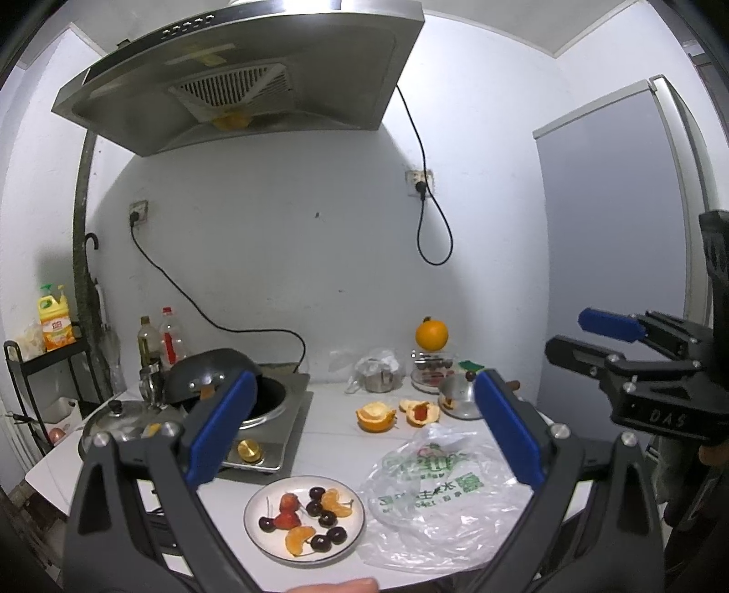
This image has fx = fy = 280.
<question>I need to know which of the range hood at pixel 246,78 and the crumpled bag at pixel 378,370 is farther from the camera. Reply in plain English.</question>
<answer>The crumpled bag.</answer>
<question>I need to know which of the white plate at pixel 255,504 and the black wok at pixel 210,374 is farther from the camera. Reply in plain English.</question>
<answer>The black wok.</answer>
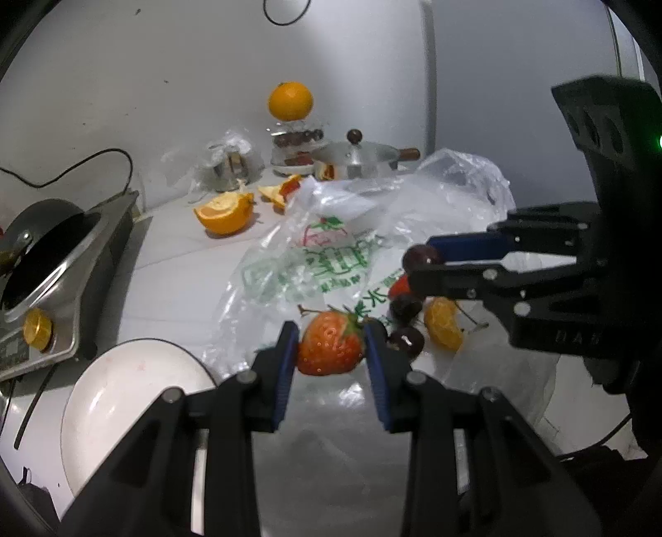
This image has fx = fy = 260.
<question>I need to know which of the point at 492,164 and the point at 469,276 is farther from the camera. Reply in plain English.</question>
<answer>The point at 492,164.</answer>
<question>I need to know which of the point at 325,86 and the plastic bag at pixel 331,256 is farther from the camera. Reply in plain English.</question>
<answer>The point at 325,86.</answer>
